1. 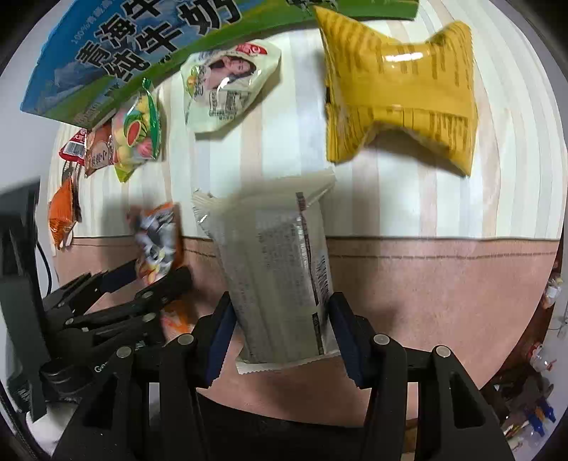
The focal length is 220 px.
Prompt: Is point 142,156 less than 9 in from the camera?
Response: yes

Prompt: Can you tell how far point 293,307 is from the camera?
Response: about 4.0 in

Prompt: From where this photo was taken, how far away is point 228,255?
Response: about 3.9 in

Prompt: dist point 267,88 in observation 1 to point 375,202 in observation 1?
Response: about 3.9 in

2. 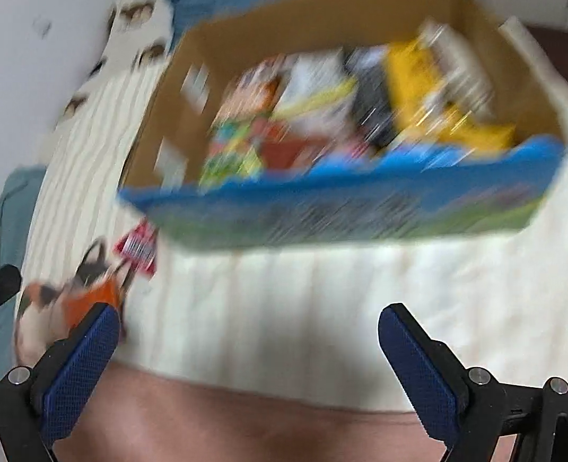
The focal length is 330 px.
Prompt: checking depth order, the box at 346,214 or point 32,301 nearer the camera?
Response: the box at 346,214

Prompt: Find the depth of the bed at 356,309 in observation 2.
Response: about 10.2 in

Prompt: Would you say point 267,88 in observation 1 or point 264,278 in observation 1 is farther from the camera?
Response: point 267,88 in observation 1

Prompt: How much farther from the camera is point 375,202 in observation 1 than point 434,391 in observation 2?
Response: 1.7 in

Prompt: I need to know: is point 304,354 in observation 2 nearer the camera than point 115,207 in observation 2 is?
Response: yes

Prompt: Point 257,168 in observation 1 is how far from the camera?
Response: about 5.2 in

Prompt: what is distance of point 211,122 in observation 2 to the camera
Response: about 14.2 in

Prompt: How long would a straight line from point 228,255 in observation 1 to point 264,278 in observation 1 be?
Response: about 0.8 in

